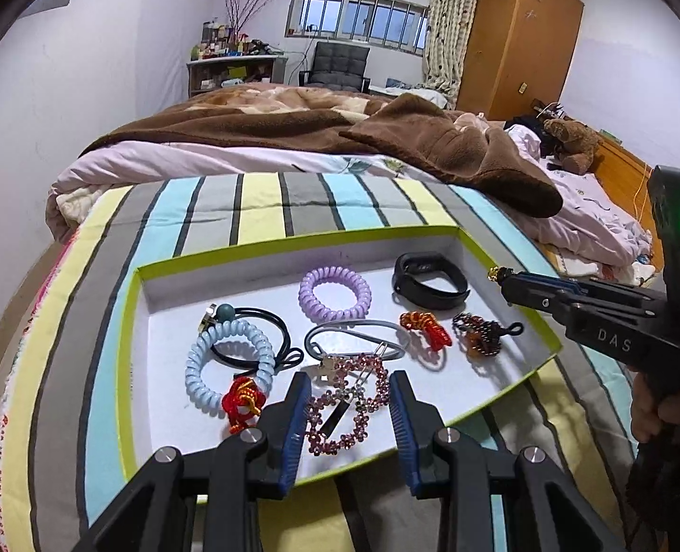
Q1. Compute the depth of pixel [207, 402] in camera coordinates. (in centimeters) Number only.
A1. 13.3

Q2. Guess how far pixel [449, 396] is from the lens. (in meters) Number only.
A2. 0.162

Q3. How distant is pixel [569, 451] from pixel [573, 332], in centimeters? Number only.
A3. 11.1

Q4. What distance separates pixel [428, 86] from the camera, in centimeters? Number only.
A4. 195.6

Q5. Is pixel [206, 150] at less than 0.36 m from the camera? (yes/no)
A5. no

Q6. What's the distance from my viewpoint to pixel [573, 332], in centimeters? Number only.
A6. 11.3

